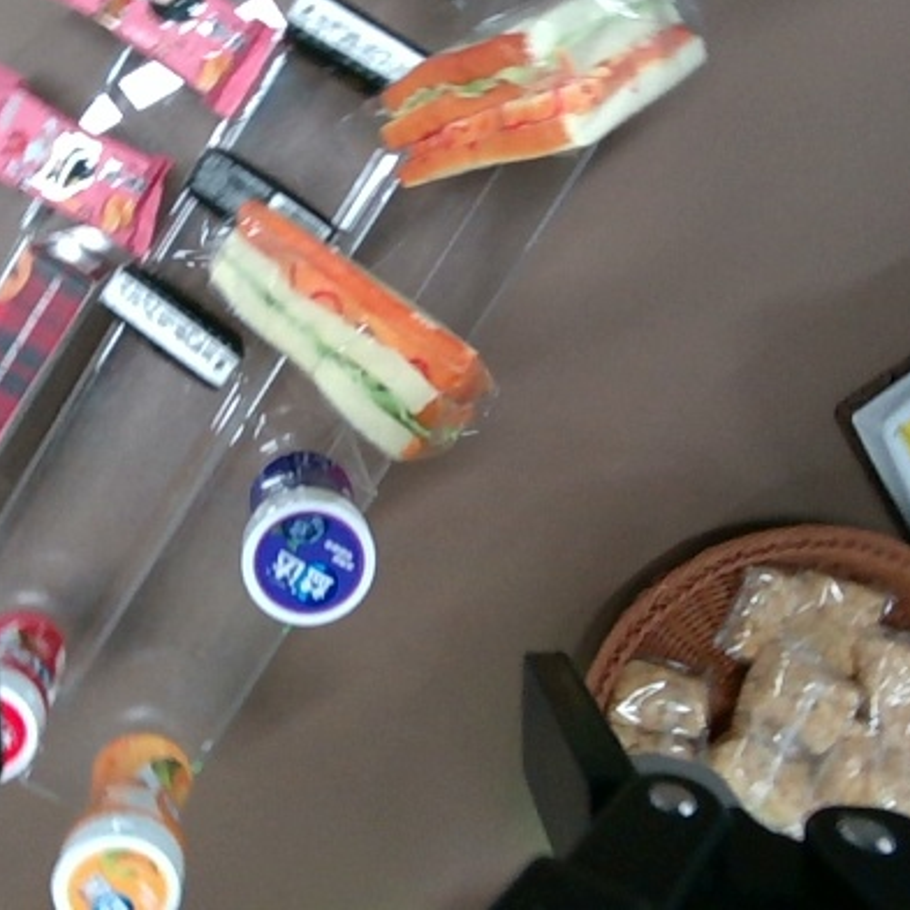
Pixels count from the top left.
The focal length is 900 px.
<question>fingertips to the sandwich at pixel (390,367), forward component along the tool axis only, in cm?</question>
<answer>19.9 cm</answer>
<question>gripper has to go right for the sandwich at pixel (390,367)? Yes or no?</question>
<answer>yes</answer>
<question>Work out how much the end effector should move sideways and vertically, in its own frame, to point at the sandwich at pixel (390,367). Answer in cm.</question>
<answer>3.4 cm right / 2.4 cm up</answer>
